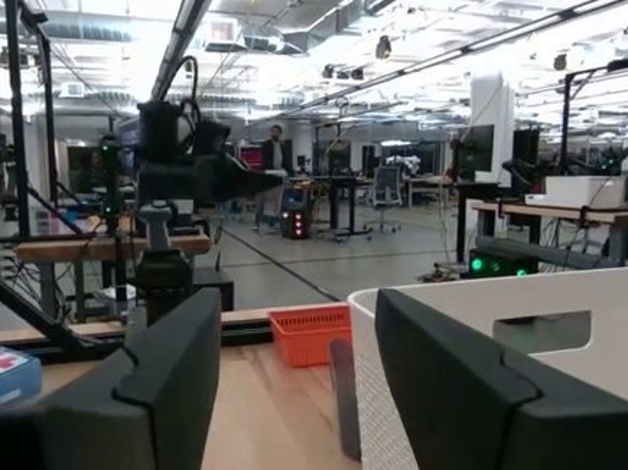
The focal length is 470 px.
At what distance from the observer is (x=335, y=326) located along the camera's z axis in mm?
776

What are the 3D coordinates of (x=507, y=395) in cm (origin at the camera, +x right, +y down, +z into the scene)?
(2.5, 2.1, 6.5)

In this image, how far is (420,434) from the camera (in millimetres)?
88

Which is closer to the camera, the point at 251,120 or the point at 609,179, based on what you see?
the point at 609,179

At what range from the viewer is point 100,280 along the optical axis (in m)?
3.494

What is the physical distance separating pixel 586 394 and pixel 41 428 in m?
0.065

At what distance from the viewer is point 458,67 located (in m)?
5.909

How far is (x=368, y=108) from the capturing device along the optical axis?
6275 millimetres

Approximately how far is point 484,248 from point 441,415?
3909 mm

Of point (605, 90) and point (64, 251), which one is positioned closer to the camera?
point (64, 251)

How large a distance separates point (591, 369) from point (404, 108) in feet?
20.769

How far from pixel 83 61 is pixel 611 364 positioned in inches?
224.43

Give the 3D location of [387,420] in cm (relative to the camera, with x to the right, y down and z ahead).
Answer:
(3.5, 9.2, 23.8)

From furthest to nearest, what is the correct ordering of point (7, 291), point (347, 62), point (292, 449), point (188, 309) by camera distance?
1. point (347, 62)
2. point (7, 291)
3. point (292, 449)
4. point (188, 309)

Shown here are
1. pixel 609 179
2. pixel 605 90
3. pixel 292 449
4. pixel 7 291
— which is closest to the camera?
pixel 292 449

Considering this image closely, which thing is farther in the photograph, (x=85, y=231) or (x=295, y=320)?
(x=85, y=231)

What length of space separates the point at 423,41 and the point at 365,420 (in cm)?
625.3

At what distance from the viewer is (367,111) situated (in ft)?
20.632

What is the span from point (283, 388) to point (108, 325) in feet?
1.367

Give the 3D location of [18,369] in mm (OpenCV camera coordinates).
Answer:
(-375, 172, 554)

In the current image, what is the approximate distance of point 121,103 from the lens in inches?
200.80

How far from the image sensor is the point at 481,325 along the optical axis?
30.1 cm

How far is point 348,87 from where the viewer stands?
238.79 inches
